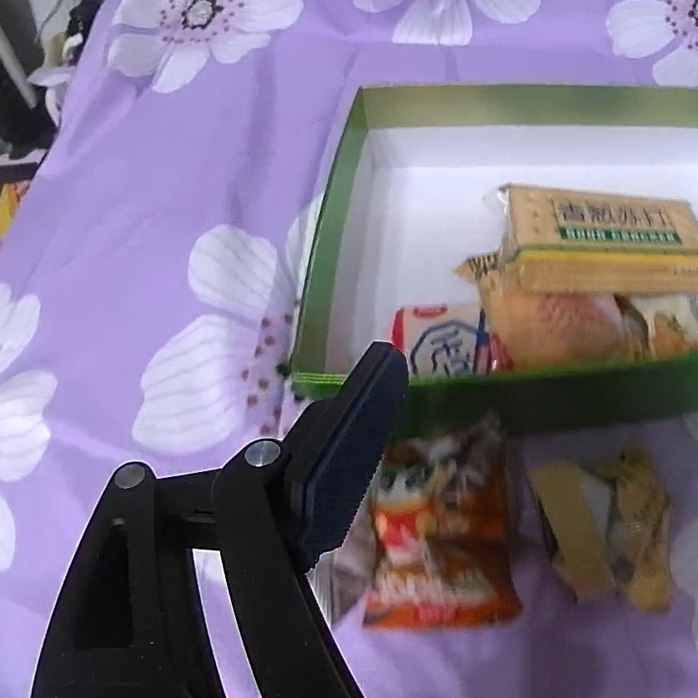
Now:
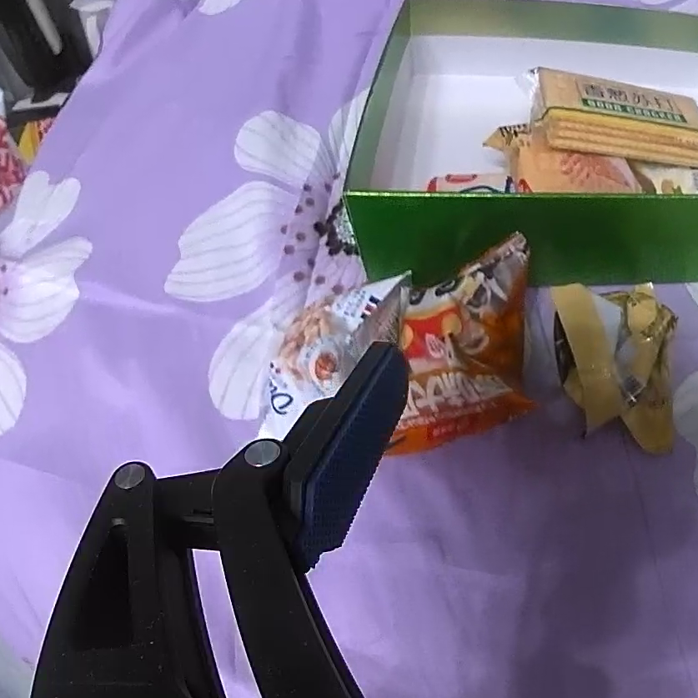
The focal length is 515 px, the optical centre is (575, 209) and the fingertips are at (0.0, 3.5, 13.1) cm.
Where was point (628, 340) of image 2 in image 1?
[618, 522]
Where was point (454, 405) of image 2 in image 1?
[437, 601]
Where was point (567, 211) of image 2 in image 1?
[547, 383]
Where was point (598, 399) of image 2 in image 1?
[588, 574]
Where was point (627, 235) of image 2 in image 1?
[617, 395]
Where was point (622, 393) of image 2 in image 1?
[614, 571]
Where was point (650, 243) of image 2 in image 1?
[642, 396]
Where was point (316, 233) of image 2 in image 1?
[279, 376]
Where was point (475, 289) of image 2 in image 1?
[448, 480]
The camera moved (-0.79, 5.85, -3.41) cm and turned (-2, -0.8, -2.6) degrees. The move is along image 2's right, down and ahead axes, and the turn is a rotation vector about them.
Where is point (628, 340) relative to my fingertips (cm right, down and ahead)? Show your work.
In image 1: (618, 522)
Lens distortion: too large to triangulate
Estimated depth: about 20.2 cm
Right of the camera = (x - centre x) * depth / focal length = (628 - 575) * 20.2 / 515 = 2.1 cm
Down from the camera = (y - centre y) * depth / focal length = (340 - 209) * 20.2 / 515 = 5.1 cm
Offset = (right, down, depth) - fingertips = (2.1, 5.1, 20.2) - (0.0, 3.5, 13.1) = (2.1, 1.6, 7.1) cm
Between the fingers? no
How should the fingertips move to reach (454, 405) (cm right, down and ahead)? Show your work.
In image 1: (437, 601)
Lens distortion: too large to triangulate
Estimated depth: about 17.6 cm
Right of the camera: about -4.4 cm
Down from the camera: about 7.2 cm
Offset = (right, down, depth) - fingertips = (-4.4, 7.2, 17.6) - (0.0, 3.5, 13.1) = (-4.4, 3.7, 4.5) cm
Between the fingers? no
